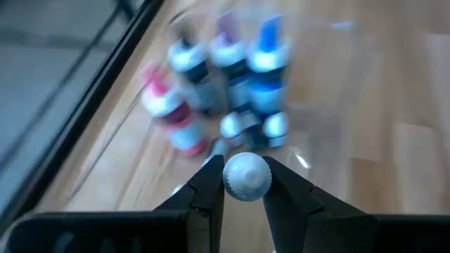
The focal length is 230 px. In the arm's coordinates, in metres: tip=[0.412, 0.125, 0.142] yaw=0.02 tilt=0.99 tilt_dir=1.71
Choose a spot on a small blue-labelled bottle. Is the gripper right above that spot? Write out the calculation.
Small blue-labelled bottle: at (268, 59)
Where the gripper would land: (261, 228)
Error right in the picture ~ 0.021 m
Error up in the picture ~ 0.112 m
Picture right, in the arm's axes = (cos(yaw), sin(yaw)) = (cos(0.02), sin(0.02)) = (1.000, 0.020)
Picture up, in the arm's axes = (-sin(yaw), cos(yaw)) = (-0.020, 1.000)
Move = error right * picture right + error up * picture up = 0.021 * (1.000, 0.020) + 0.112 * (-0.020, 1.000) = (0.019, 0.112) m
Target = tip + move = (0.412, 0.125) + (0.019, 0.112) = (0.431, 0.237) m
Length of the move = sqrt(0.019**2 + 0.112**2) = 0.114 m
Lined up (within 0.02 m)? 0.114 >= 0.02, so no
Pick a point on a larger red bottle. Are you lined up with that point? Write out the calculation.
Larger red bottle: at (164, 102)
Where the gripper would land: (261, 228)
Error right in the picture ~ -0.066 m
Error up in the picture ~ 0.077 m
Picture right, in the arm's axes = (cos(yaw), sin(yaw)) = (cos(0.02), sin(0.02)) = (1.000, 0.020)
Picture up, in the arm's axes = (-sin(yaw), cos(yaw)) = (-0.020, 1.000)
Move = error right * picture right + error up * picture up = -0.066 * (1.000, 0.020) + 0.077 * (-0.020, 1.000) = (-0.068, 0.076) m
Target = tip + move = (0.412, 0.125) + (-0.068, 0.076) = (0.344, 0.201) m
Length of the move = sqrt((-0.068)**2 + 0.076**2) = 0.102 m
Lined up (within 0.02 m)? 0.102 >= 0.02, so no
